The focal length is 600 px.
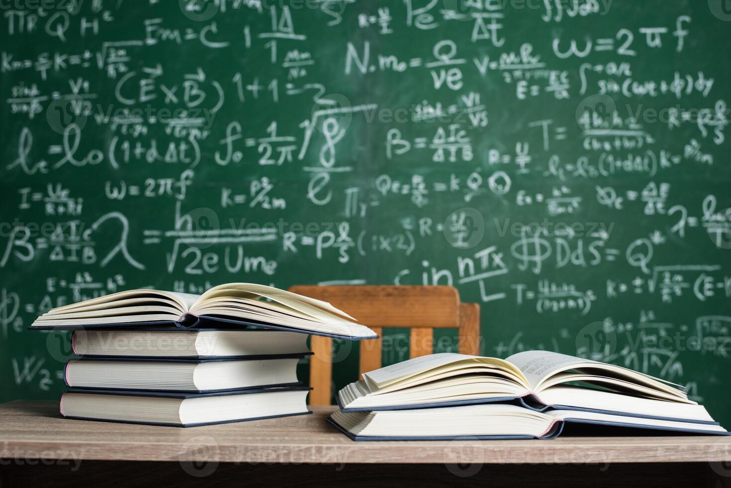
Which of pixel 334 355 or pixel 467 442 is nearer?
pixel 467 442

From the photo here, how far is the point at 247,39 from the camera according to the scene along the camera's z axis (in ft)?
7.48

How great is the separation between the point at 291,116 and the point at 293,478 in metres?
1.55

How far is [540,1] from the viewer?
224cm

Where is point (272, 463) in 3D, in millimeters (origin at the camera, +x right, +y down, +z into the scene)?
(-148, 352, 961)

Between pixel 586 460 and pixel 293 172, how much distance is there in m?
1.72

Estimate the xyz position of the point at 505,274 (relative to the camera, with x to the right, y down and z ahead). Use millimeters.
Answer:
(503, 108, 2160)

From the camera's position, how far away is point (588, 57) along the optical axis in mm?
2205

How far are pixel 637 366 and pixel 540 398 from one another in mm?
1582

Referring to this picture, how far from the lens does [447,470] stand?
0.96 m

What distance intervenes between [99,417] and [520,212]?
5.47ft

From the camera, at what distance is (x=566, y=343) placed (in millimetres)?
2133

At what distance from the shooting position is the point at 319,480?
3.15ft

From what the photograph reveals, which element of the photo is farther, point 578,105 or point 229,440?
point 578,105

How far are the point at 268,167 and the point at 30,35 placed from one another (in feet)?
3.52

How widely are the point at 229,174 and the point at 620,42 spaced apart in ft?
4.99

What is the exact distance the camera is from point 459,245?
2172 millimetres

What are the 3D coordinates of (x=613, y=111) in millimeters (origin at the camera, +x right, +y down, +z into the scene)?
(900, -479, 2176)

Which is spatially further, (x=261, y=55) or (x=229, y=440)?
(x=261, y=55)

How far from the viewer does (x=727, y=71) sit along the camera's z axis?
7.17ft

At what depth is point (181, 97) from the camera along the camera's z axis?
7.45 ft
